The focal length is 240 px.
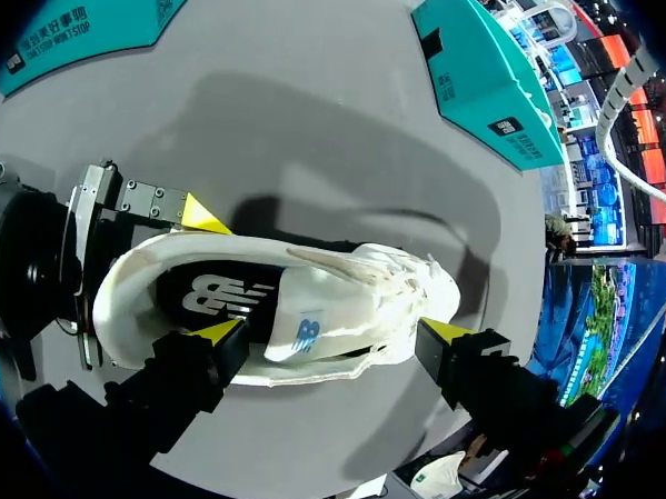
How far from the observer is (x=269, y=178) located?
0.191 metres

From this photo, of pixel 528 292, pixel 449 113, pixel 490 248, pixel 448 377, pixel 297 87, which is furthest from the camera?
pixel 528 292

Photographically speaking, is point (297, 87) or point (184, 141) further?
point (297, 87)

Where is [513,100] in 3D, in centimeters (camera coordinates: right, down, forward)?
(24.7, -19.9, 20.1)

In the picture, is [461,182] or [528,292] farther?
[528,292]

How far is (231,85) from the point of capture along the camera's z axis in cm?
17.0

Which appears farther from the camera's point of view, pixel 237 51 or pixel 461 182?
pixel 461 182

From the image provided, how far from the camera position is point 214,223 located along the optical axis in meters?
0.136

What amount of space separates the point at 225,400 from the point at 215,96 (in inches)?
11.21

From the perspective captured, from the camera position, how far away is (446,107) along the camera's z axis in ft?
0.905

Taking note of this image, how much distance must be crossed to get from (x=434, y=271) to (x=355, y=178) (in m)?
0.118

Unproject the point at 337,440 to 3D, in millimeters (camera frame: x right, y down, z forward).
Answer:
(6, 239, 223)

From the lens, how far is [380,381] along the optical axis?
246mm

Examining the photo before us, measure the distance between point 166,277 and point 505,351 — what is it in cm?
17.8

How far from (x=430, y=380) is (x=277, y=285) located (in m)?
0.282

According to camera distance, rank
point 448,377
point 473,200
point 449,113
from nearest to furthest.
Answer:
point 448,377
point 449,113
point 473,200

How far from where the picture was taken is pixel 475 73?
21.4 cm

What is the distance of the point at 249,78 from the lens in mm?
176

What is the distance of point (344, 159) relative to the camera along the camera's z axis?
0.729 feet

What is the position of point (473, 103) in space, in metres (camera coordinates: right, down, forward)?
(0.198, -0.202, 0.241)

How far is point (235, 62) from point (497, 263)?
50.0 centimetres

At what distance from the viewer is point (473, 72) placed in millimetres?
216

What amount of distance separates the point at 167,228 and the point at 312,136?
0.506 feet
